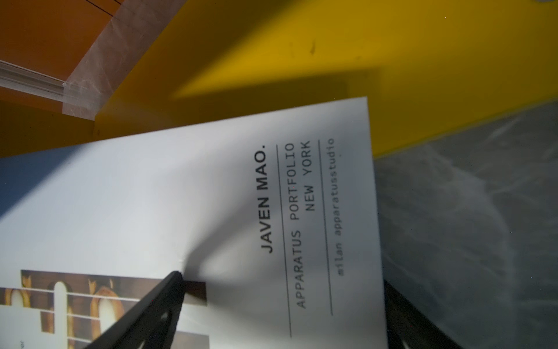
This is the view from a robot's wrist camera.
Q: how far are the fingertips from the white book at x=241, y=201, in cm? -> Around 4.0 cm, I'd say.
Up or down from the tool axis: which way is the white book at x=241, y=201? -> It's up.
